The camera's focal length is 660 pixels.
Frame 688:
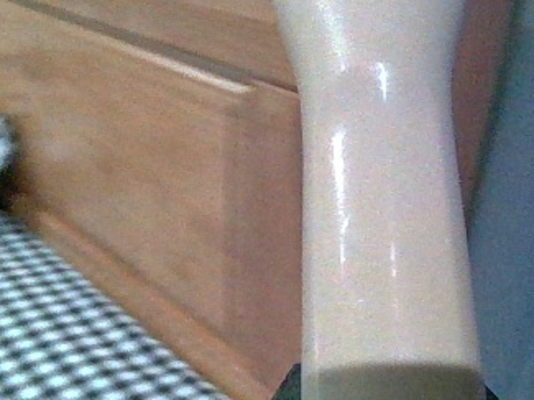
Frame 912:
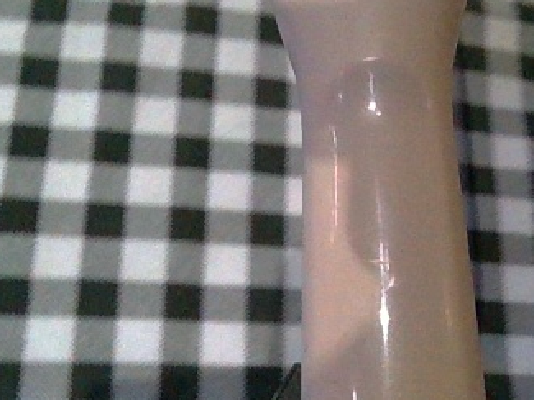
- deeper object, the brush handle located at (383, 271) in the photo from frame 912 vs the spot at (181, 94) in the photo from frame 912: the spot at (181, 94) in the photo from frame 912
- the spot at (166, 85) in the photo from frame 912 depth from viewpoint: 18.4 cm
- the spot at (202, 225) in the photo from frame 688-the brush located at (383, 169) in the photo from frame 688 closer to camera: the brush located at (383, 169) in the photo from frame 688
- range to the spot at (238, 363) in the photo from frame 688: 50.3 cm
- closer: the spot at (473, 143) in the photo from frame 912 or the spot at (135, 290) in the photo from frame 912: the spot at (135, 290) in the photo from frame 912
